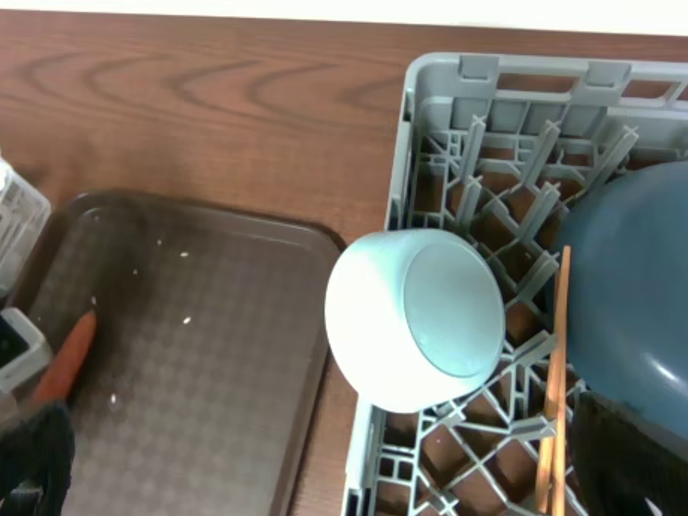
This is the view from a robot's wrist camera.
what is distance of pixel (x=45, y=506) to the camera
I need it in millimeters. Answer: 82 millimeters.
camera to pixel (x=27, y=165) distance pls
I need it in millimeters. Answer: 510 millimeters.
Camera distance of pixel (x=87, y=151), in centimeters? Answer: 51.0 centimeters.
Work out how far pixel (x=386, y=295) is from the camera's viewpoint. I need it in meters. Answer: 0.267 meters.
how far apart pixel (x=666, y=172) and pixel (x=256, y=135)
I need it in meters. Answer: 0.355 meters.
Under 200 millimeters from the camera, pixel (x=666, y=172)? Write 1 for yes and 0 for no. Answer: 0
